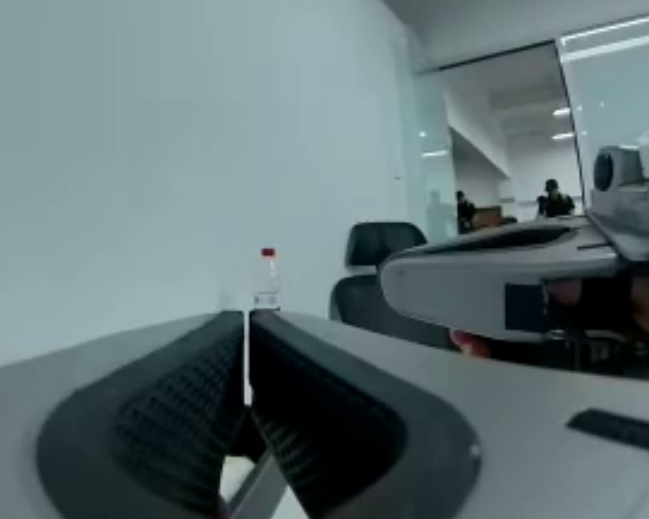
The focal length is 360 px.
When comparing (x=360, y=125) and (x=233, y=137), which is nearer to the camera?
(x=233, y=137)

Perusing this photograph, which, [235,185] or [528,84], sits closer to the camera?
[235,185]

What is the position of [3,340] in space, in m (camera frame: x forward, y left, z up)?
(0.498, 0.530, -0.184)

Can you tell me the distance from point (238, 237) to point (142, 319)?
1.086 feet

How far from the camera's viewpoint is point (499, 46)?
226.0 centimetres

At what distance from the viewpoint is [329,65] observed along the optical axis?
4.261ft

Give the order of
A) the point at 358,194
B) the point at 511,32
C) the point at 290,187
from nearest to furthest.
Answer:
1. the point at 290,187
2. the point at 358,194
3. the point at 511,32

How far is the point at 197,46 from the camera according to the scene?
76.0cm

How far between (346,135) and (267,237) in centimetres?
62.5

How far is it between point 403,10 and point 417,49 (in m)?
0.621

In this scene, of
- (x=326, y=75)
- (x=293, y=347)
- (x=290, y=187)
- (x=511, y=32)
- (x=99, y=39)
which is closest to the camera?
(x=293, y=347)

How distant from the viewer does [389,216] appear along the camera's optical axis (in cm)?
179.7

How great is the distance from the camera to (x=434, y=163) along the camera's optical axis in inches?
90.57

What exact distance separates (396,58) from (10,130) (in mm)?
2038

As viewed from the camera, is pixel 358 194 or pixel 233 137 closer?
pixel 233 137

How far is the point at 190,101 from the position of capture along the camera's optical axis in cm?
76.5

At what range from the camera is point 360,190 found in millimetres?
1535

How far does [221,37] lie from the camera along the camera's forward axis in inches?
32.45

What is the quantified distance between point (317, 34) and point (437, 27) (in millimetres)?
1721

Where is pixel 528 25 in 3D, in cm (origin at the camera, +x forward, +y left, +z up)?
(213.1, -154.8, 152.3)

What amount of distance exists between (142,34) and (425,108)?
1968 millimetres

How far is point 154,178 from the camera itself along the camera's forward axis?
0.714 meters

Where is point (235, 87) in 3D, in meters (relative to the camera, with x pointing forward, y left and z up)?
(0.888, 0.235, 0.466)
